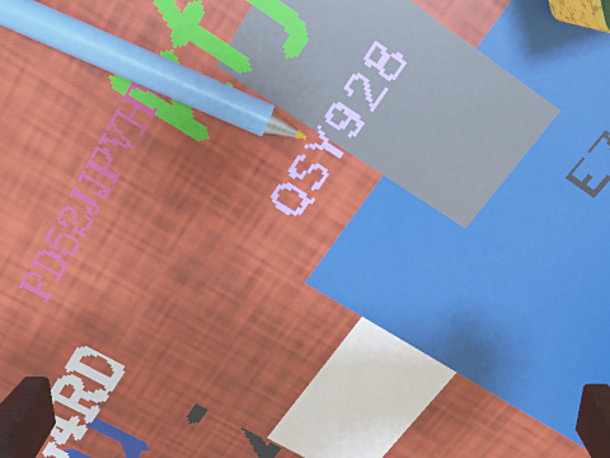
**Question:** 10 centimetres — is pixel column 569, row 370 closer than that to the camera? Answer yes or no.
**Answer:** no

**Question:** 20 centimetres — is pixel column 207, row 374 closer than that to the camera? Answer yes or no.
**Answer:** yes

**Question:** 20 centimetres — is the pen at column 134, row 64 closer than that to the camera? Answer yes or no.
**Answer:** yes

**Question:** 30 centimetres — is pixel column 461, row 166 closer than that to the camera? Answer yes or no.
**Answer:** yes

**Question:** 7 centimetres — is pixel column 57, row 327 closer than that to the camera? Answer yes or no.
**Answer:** no

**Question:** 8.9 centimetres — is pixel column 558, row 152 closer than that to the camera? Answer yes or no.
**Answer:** no

